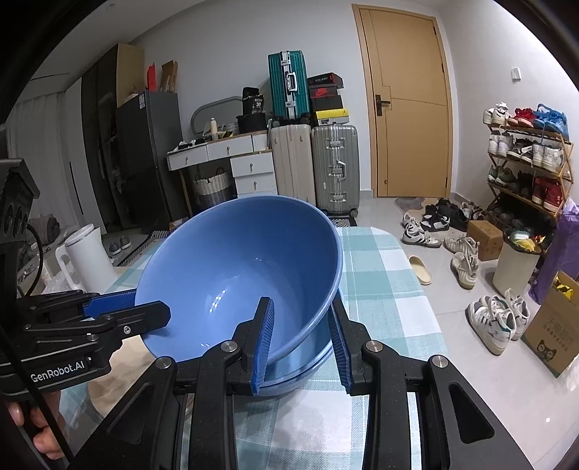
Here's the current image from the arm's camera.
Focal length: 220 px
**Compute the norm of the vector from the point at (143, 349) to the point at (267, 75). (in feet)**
8.1

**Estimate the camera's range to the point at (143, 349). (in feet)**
0.9

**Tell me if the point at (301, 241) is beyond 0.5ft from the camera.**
yes

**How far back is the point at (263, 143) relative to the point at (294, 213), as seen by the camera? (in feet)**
5.0

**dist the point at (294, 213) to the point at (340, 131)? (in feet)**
5.6

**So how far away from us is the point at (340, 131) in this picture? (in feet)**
5.3

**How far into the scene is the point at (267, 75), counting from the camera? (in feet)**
5.8

